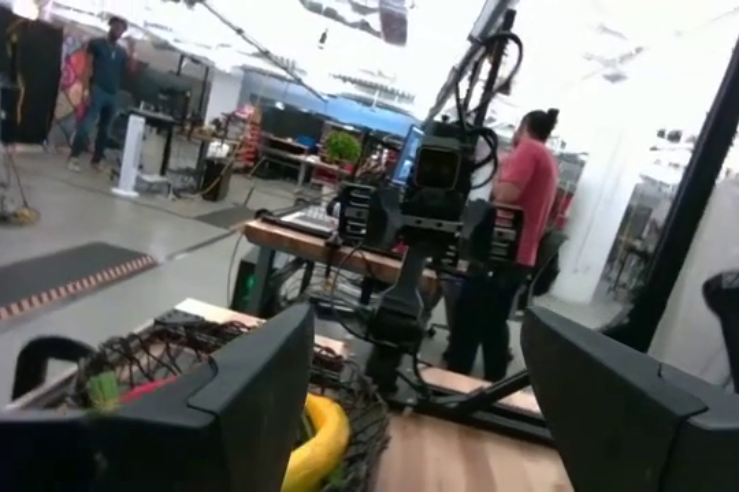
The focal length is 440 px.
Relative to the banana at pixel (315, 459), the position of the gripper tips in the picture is higher.
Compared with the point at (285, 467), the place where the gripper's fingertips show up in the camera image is higher.
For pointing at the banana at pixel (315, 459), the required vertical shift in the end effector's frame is down.
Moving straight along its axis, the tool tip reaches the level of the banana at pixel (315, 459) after 22.8 cm.
